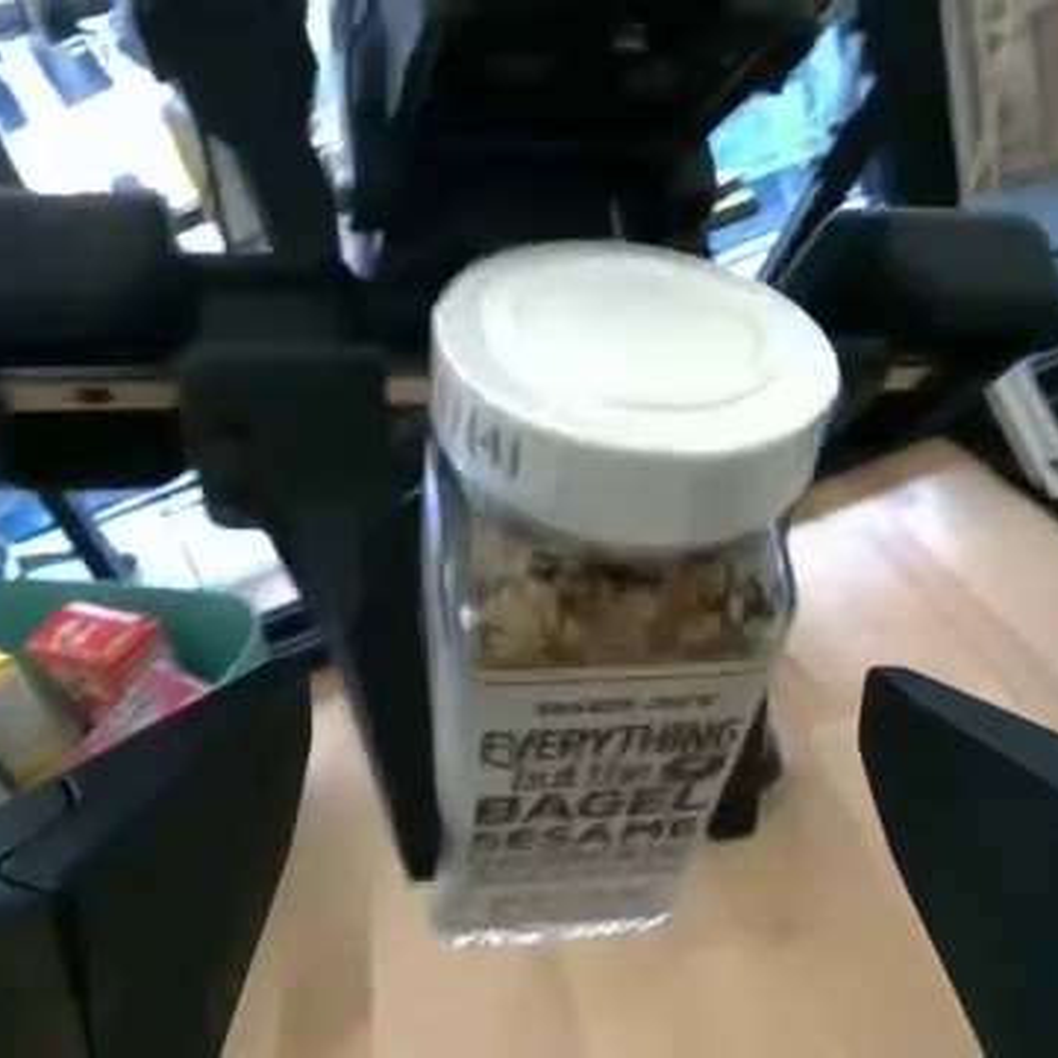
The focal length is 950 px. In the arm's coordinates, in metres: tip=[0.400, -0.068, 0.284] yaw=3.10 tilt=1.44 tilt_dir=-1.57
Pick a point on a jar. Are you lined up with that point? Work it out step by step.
Jar: pixel (618, 589)
Spot straight below the gripper: (581, 704)
Offset right in the picture ≈ 0.008 m
Offset up in the picture ≈ 0.002 m
Picture right, in the arm's axes = (cos(yaw), sin(yaw)) = (cos(3.10), sin(3.10)) = (-0.999, 0.042)
Picture up, in the arm's axes = (-sin(yaw), cos(yaw)) = (-0.042, -0.999)
Move = offset right × picture right + offset up × picture up = 0.008 × (-0.999, 0.042) + 0.002 × (-0.042, -0.999) = (-0.008, -0.002) m
Goal = tip + move = (0.400, -0.068) + (-0.008, -0.002) = (0.392, -0.070) m
Distance to move = √((-0.008)² + (-0.002)²) = 0.008 m
Lined up (within 0.02 m)? 0.008 < 0.02, so yes
